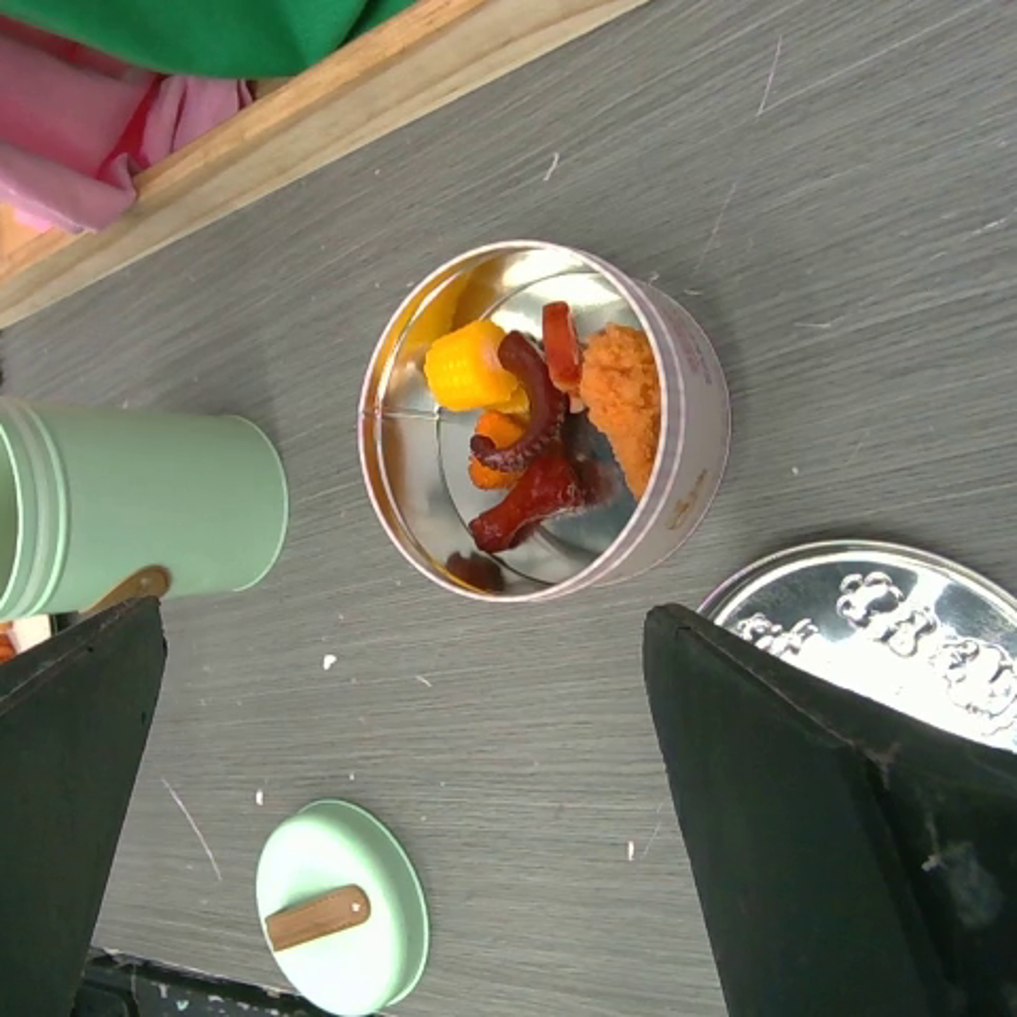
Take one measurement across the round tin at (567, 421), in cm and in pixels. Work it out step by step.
True size ~ 14.8 cm
Edge pixels: (359, 421), (727, 421)
Apparent size = 727 - 359 = 368 px
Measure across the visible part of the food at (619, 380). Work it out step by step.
True size ~ 5.3 cm
Edge pixels: (619, 325), (619, 465)
Apparent size = 465 - 325 = 140 px
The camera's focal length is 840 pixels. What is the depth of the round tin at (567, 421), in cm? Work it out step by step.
Depth = focal length * true size / apparent size = 840 * 14.8 / 368 = 33.8 cm
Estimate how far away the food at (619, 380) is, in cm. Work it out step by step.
Depth = focal length * true size / apparent size = 840 * 5.3 / 140 = 31.8 cm
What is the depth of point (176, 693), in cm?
54.2
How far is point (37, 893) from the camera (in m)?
0.099
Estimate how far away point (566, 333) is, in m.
0.323
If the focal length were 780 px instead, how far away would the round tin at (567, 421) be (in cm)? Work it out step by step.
Depth = focal length * true size / apparent size = 780 * 14.8 / 368 = 31.4 cm
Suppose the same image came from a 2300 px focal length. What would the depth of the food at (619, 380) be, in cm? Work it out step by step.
Depth = focal length * true size / apparent size = 2300 * 5.3 / 140 = 87.1 cm
